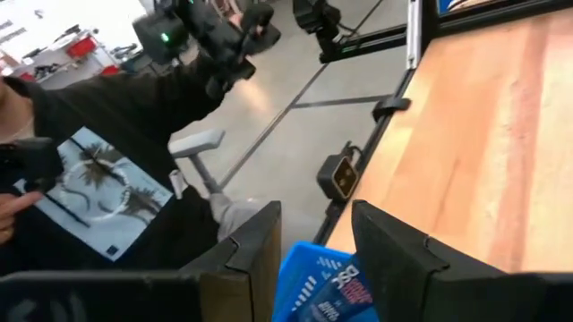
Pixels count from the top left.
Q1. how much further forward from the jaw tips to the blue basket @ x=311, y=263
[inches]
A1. 5.8 inches forward.

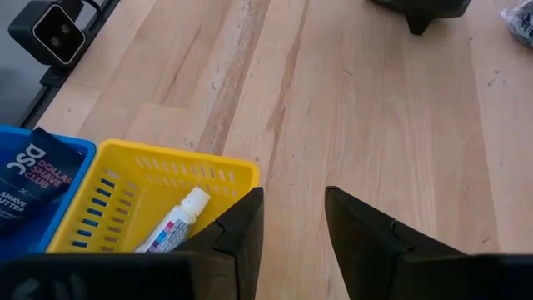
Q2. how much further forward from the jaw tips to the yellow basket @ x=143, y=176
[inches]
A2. 3.8 inches forward.

